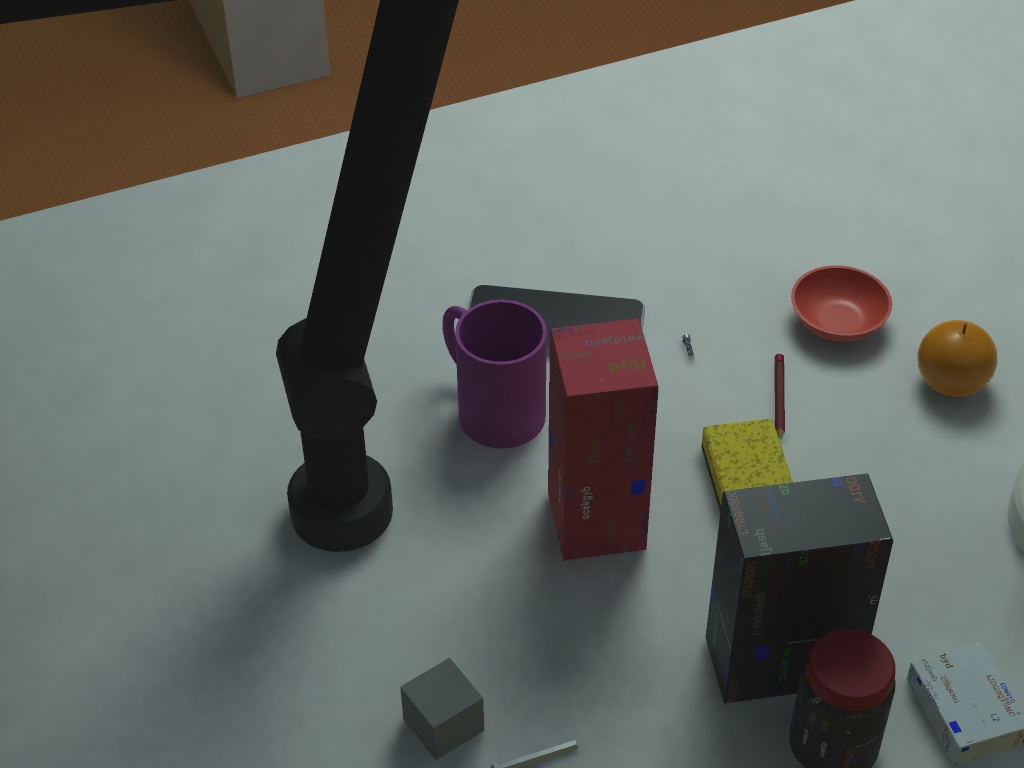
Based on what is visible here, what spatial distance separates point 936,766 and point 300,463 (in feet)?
1.822

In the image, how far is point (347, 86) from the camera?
3060 millimetres

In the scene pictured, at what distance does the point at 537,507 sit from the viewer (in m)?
1.468

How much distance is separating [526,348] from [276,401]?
21.8 centimetres

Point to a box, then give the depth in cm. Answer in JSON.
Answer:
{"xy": [791, 578], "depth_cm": 123.8}

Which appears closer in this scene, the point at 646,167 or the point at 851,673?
the point at 851,673

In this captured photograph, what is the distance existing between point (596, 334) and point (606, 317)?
0.270 metres

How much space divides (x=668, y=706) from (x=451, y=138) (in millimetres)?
675

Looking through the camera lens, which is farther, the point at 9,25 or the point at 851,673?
the point at 9,25

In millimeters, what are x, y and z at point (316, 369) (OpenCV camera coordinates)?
(-140, -10, 1313)

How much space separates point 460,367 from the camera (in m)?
1.471

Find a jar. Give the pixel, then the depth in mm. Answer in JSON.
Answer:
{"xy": [843, 701], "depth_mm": 1223}

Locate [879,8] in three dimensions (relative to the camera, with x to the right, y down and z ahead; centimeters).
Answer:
(38.7, -39.5, 192.9)

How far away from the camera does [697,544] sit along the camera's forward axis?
4.729 feet

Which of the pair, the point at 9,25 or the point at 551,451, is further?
the point at 9,25

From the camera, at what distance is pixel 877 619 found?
54.76 inches

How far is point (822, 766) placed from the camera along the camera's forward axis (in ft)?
4.203

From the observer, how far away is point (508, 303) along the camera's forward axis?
148.7 centimetres

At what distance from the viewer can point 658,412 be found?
60.54 inches
